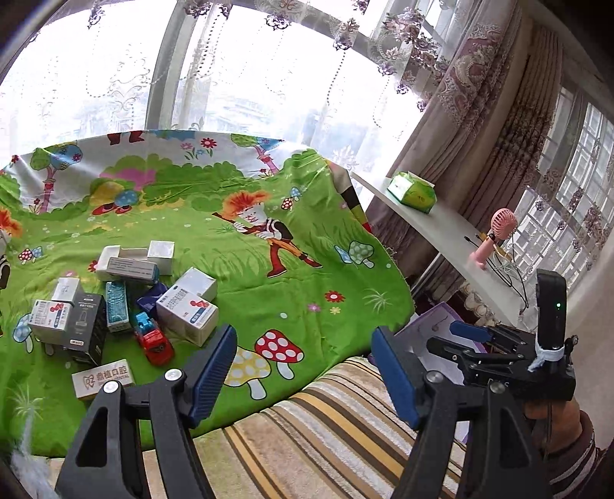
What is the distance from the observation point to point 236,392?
0.233m

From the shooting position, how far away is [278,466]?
0.134 metres

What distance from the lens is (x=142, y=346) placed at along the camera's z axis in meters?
0.219

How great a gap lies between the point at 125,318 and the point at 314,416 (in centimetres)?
23.5

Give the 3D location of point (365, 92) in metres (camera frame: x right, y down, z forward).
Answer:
(0.214, -0.585, 0.625)

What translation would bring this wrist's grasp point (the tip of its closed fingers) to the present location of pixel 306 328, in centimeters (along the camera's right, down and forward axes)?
(0.6, 5.7, 20.2)

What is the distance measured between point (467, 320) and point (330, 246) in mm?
1615

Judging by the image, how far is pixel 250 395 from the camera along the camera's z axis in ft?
0.772

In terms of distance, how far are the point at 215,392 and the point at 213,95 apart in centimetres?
68.4

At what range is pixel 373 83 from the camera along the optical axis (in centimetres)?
59.2

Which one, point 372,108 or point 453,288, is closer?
point 372,108

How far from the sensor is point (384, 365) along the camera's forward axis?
0.311ft

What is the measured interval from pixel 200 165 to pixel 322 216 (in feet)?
1.088

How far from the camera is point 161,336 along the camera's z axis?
8.58 inches

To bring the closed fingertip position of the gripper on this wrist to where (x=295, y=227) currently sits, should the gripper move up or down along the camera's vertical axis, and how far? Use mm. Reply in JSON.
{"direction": "up", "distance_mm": 115}

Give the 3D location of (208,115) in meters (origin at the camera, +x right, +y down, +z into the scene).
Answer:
(-0.258, -0.411, 0.518)

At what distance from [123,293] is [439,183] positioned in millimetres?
1334

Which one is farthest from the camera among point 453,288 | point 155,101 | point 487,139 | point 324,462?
point 453,288

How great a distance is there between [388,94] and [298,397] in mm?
872

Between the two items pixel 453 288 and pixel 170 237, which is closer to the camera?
pixel 170 237

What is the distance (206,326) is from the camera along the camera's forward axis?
9.72 inches

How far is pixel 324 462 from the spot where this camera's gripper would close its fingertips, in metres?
0.126

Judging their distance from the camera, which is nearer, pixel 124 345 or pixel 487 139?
pixel 124 345

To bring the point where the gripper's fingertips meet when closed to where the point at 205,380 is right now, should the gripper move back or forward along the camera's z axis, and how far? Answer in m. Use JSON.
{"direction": "back", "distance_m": 0.057}

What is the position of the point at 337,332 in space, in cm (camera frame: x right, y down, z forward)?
(5.2, 10.0, 34.1)

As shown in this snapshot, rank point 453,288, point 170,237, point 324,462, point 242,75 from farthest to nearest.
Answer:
point 453,288
point 242,75
point 170,237
point 324,462

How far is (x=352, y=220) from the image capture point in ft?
1.595
